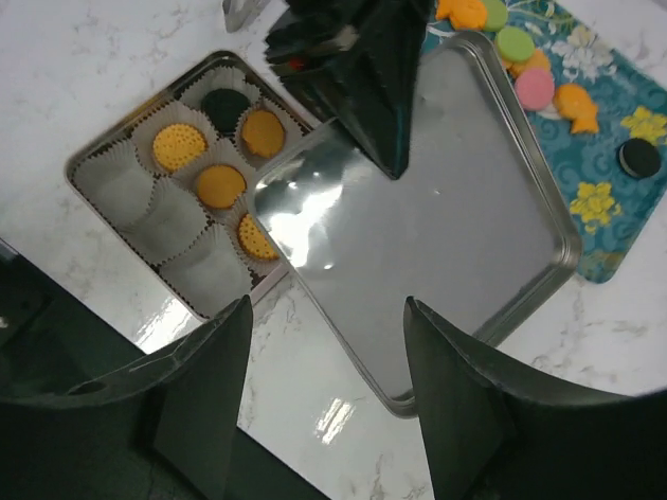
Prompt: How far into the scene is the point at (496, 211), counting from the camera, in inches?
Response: I'd estimate 11.1 inches.

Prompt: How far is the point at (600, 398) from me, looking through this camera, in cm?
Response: Its depth is about 6.2 centimetres.

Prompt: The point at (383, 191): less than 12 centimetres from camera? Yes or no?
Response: no

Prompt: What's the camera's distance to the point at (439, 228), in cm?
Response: Roughly 26.6 centimetres.

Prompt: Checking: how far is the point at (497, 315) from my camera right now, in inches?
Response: Roughly 11.4 inches from the viewpoint.

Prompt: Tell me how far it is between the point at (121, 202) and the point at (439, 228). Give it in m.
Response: Around 0.266 metres, point to point.

